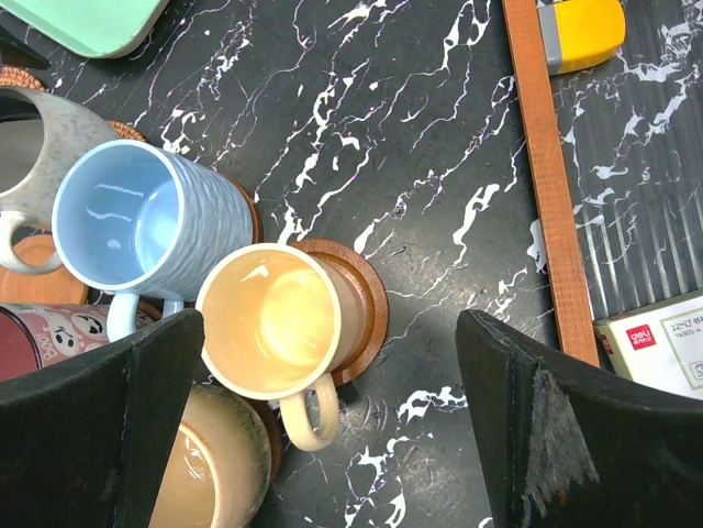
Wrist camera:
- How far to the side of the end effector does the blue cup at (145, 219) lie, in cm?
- The left/right displacement of the blue cup at (145, 219) relative to the tool tip is 15.1 centimeters left.
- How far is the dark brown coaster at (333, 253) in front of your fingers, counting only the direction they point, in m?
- Ignoring sideways offset, the dark brown coaster at (333, 253) is ahead of the fingertips along the gripper's axis by 0.127 meters.
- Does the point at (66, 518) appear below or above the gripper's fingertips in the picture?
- The point at (66, 518) appears below the gripper's fingertips in the picture.
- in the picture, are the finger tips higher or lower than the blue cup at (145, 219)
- In the picture, the finger tips appear lower than the blue cup at (145, 219).
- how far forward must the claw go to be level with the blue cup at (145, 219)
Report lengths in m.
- The approach-axis offset between the TCP and the blue cup at (145, 219) is 0.164 meters.
